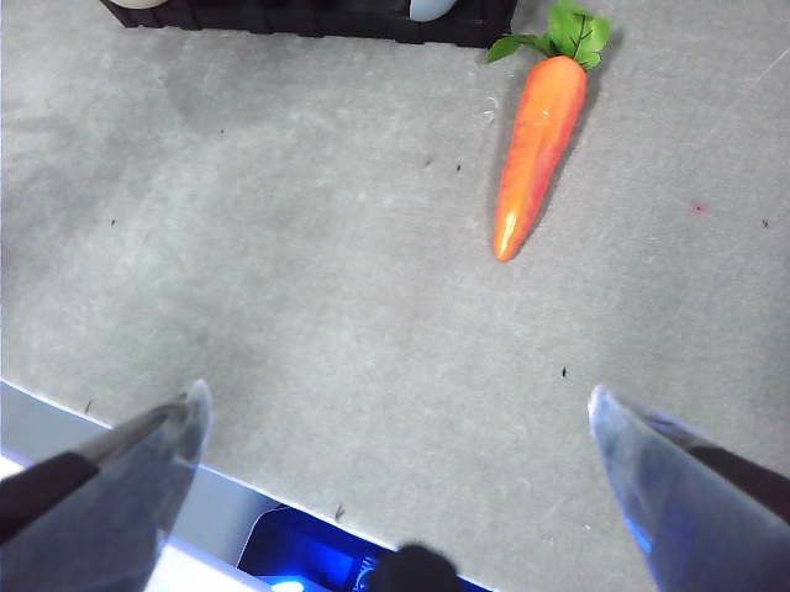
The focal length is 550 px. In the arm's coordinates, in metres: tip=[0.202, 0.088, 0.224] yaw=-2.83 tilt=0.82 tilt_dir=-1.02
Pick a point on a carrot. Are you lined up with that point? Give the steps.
Carrot: at (537, 153)
Going straight down, the gripper lands at: (492, 484)
Error right in the image ~ 0.044 m
Error up in the image ~ 0.200 m
Image right, in the arm's axes = (cos(yaw), sin(yaw)) = (cos(-2.83), sin(-2.83)) = (-0.952, -0.307)
Image up, in the arm's axes = (-sin(yaw), cos(yaw)) = (0.307, -0.952)
Move = error right * image right + error up * image up = 0.044 * (-0.952, -0.307) + 0.200 * (0.307, -0.952) = (0.020, -0.204) m
Goal = tip + move = (0.202, 0.088) + (0.020, -0.204) = (0.222, -0.116) m
Length of the move = sqrt(0.020**2 + (-0.204)**2) = 0.205 m
Lined up (within 0.02 m)? 0.205 >= 0.02, so no
